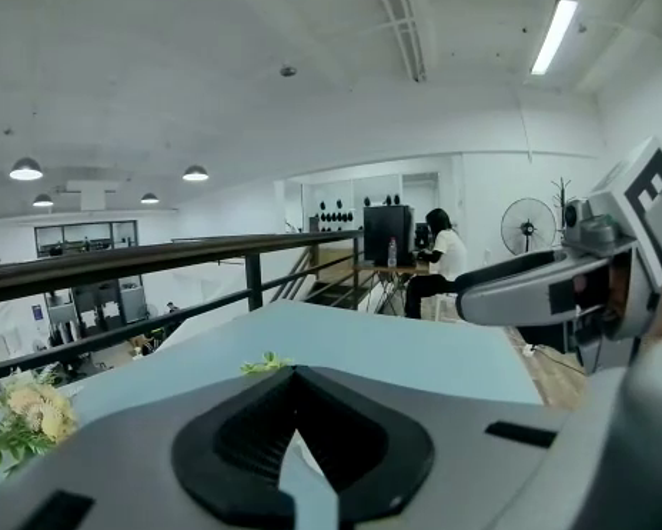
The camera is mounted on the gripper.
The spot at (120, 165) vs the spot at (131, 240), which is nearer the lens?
spot at (120, 165)
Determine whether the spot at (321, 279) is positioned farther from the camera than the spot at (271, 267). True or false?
true
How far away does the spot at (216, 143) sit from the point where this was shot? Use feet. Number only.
13.6
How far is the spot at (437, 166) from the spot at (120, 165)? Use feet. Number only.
24.4
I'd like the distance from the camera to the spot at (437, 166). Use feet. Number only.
13.7
